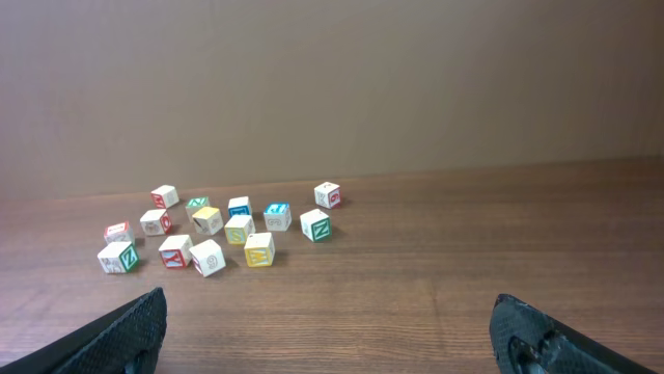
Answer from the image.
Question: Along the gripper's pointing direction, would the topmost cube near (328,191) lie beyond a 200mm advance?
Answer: yes

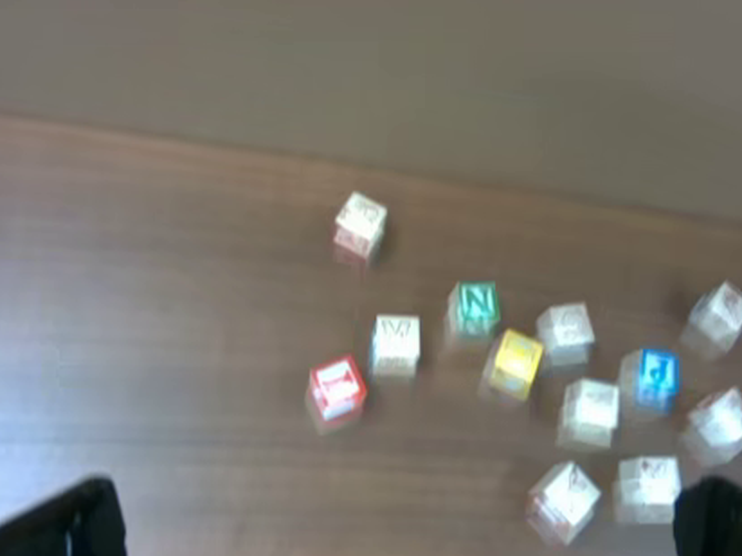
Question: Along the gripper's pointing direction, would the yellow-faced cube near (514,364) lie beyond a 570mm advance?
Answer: no

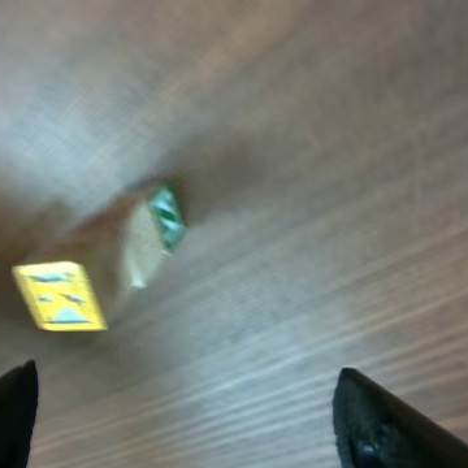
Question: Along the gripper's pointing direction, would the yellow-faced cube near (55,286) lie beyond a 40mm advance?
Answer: yes

